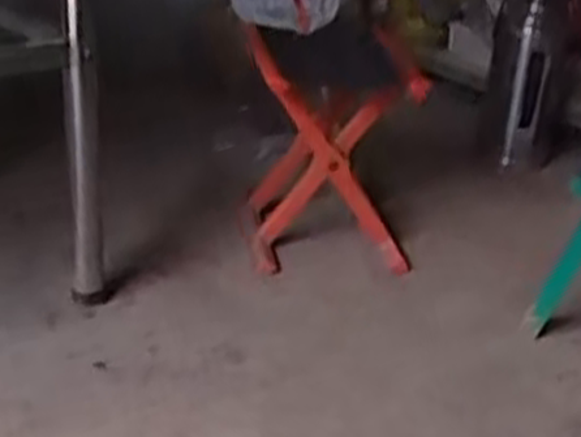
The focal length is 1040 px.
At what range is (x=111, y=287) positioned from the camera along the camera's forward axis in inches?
63.64

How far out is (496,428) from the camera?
1.342 meters

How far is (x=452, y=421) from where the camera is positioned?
135.5 cm

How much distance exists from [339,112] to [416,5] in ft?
2.617

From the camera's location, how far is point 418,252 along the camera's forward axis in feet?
5.655

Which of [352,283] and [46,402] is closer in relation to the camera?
[46,402]

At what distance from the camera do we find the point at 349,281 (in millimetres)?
1642

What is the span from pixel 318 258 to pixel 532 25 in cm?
66.8

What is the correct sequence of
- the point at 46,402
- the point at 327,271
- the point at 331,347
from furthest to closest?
the point at 327,271
the point at 331,347
the point at 46,402

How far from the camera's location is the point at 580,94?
219.8 cm

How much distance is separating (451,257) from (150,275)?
49.7 cm

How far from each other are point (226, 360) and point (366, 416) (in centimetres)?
21.1

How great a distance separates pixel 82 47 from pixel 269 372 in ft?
1.616

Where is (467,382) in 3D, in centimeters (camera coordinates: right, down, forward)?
(24.8, 23.1, 143.8)

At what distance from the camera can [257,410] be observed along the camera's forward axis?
133.6 centimetres

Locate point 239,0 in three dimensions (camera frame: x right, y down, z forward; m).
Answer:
(-0.102, -0.435, 2.131)

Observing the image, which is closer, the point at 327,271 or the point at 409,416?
the point at 409,416

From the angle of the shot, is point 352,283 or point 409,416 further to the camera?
point 352,283

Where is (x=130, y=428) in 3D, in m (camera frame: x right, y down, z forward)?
(-0.197, 0.259, 1.277)

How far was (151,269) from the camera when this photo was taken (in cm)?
170.9

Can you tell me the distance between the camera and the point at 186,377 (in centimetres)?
138.1

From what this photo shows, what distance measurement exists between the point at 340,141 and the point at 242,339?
0.383m

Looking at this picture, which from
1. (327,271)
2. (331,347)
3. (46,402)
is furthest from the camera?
(327,271)
